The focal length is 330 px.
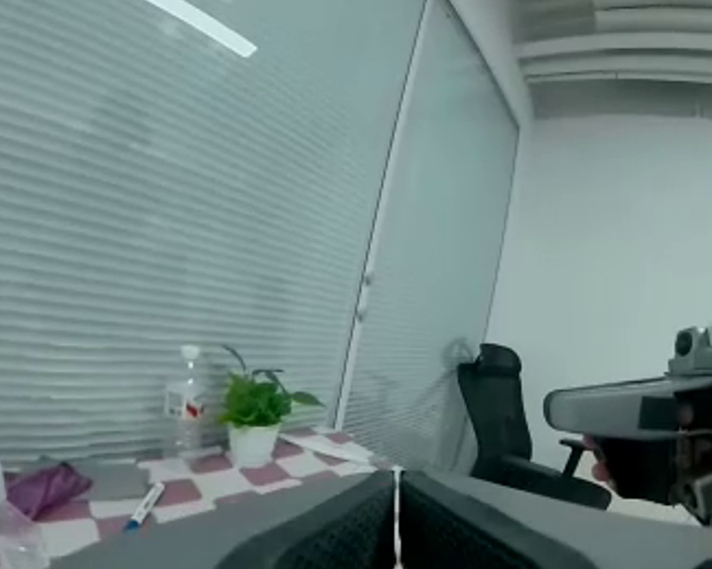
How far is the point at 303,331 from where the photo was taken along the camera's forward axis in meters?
0.84

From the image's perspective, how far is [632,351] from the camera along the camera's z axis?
1392 mm

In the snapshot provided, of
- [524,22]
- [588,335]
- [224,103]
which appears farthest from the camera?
[524,22]

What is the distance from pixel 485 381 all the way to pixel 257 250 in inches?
52.54

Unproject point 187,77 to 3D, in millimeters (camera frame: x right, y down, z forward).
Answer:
(-329, -398, 558)

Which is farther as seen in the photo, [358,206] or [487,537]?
[358,206]

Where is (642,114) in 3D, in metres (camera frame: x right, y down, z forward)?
(1.852, -1.178, 1.593)

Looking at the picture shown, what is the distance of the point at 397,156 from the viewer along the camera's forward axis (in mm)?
1043

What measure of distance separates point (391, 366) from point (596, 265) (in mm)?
1376

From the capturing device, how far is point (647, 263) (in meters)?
1.44

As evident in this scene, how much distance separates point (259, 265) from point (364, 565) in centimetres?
70.4

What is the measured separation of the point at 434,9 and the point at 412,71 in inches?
16.18

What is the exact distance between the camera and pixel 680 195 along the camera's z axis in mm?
1397

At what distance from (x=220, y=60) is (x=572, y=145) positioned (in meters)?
2.11

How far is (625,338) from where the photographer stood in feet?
4.68

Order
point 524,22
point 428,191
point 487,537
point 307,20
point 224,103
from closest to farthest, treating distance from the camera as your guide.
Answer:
point 487,537 → point 224,103 → point 307,20 → point 428,191 → point 524,22

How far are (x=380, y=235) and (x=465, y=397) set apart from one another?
3.018ft

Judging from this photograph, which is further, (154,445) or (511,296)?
(511,296)

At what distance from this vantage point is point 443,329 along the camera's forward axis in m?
1.41

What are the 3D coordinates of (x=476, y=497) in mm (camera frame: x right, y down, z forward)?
(32, 59, 76)

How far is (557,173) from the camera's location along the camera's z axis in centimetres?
181.4

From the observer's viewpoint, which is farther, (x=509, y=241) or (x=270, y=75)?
(x=509, y=241)

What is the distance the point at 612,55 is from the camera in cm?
145.0
